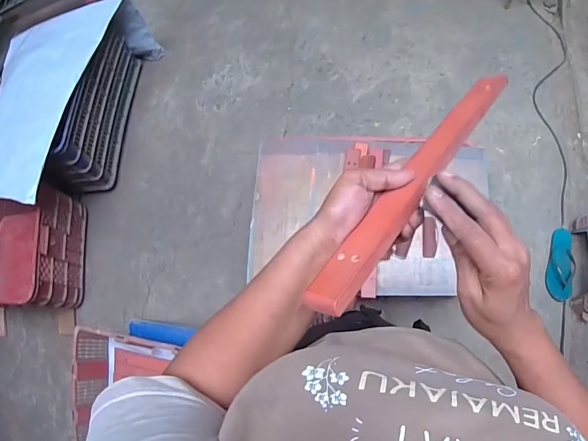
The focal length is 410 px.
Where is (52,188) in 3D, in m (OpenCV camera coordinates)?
(-0.880, -0.118, 1.256)

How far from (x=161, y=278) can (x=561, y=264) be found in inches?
54.69

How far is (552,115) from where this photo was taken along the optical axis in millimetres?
1295

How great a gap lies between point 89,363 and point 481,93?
1.038m

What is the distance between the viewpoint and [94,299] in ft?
4.460

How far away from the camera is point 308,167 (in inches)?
39.72

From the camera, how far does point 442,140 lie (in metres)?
0.379

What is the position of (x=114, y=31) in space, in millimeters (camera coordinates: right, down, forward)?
(-730, -691, 1312)

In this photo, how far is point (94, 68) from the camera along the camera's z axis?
122.2cm

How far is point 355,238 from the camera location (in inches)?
12.39

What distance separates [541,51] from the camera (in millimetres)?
1367

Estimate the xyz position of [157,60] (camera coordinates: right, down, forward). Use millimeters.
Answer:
(-628, -672, 1596)

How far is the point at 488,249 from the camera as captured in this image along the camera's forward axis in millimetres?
264

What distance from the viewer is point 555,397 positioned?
0.879ft

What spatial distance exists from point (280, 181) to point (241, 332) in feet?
2.321

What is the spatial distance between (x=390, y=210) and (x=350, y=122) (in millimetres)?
1114
